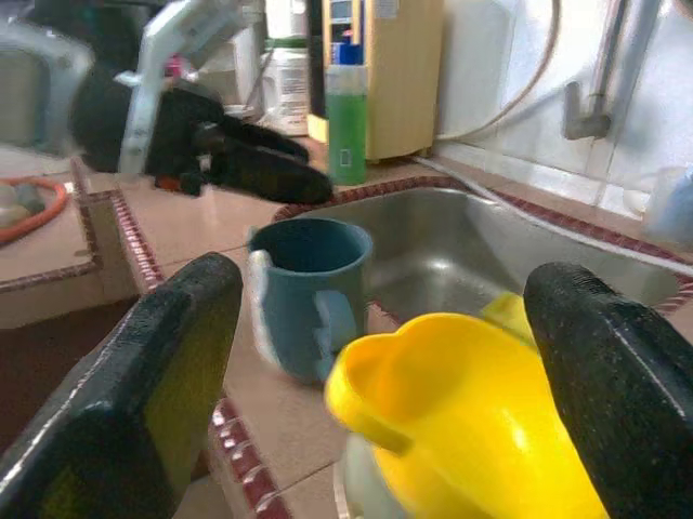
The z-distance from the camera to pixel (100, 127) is 8.9 in.
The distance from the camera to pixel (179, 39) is 8.7 in.
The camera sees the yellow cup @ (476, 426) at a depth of 9.0 in.
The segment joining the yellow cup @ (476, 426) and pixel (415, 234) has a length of 20.5 in.
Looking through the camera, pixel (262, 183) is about 10.9 in away.
